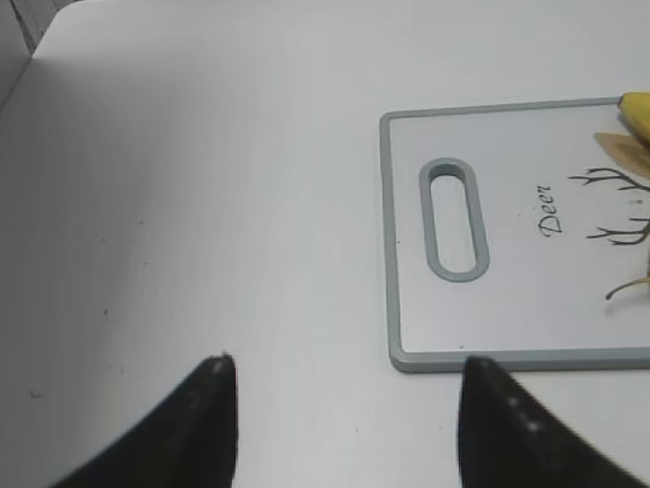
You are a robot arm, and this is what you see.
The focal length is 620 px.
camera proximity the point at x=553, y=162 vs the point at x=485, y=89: the point at x=553, y=162
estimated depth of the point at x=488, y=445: 3.9 inches
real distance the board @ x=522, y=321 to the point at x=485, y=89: 9.0 inches
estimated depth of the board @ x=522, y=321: 14.4 inches
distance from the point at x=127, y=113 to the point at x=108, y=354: 9.1 inches
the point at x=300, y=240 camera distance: 16.8 inches
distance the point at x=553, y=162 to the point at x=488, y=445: 15.1 inches
